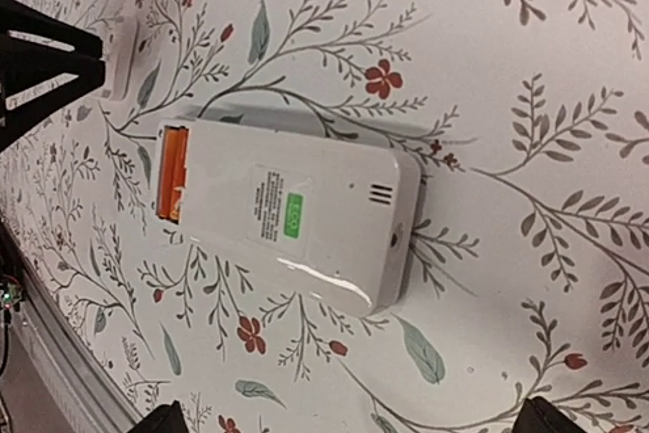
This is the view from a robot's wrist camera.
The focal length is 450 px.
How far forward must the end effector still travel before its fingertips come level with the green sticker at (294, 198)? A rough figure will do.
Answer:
The green sticker at (294, 198): 8 centimetres.
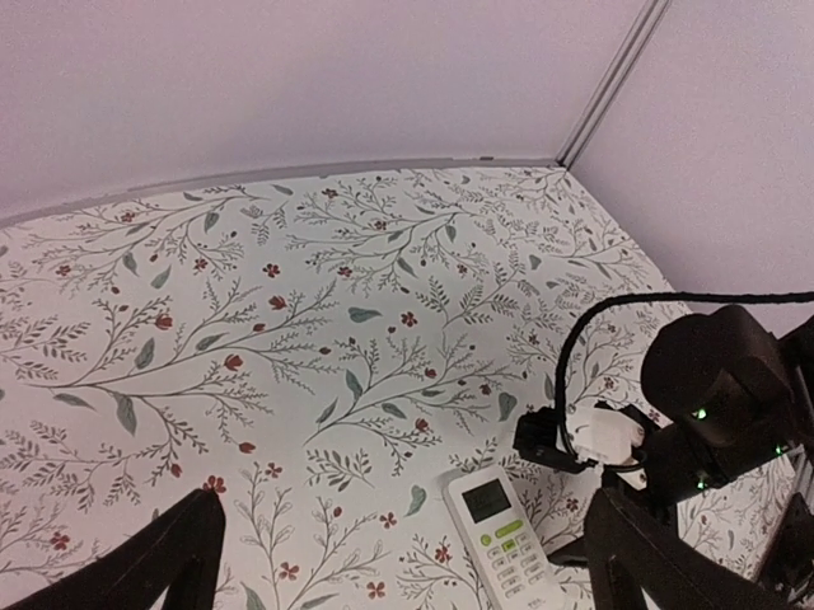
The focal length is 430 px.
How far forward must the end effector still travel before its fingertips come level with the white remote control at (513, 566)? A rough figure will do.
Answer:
The white remote control at (513, 566): 11 centimetres.
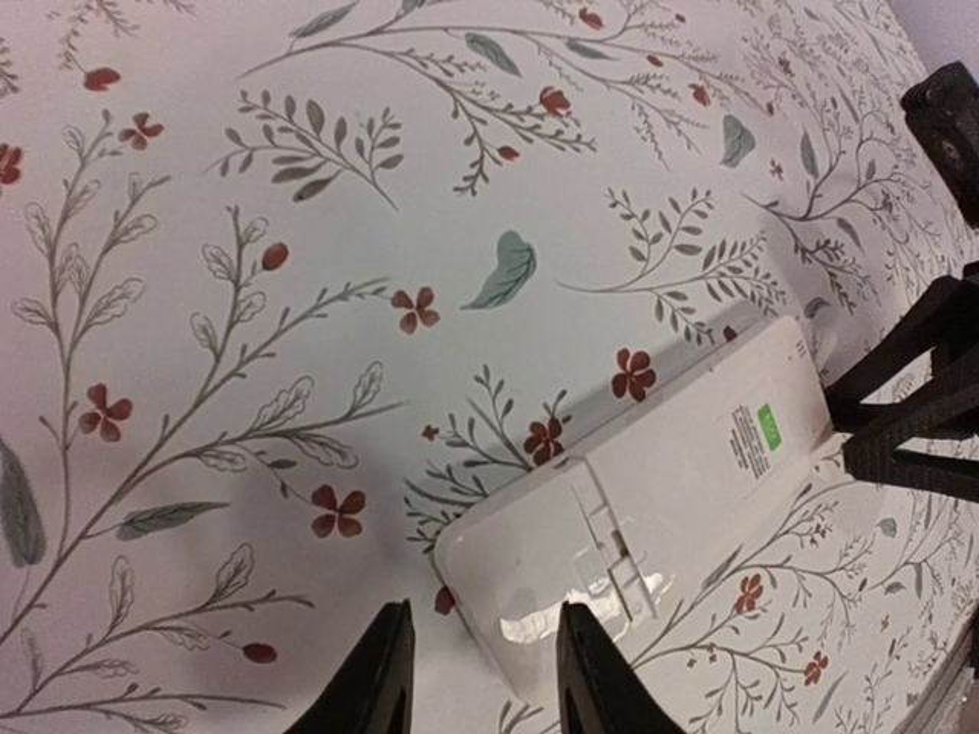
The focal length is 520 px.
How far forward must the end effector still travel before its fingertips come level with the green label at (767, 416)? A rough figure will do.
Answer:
The green label at (767, 416): 7 centimetres.
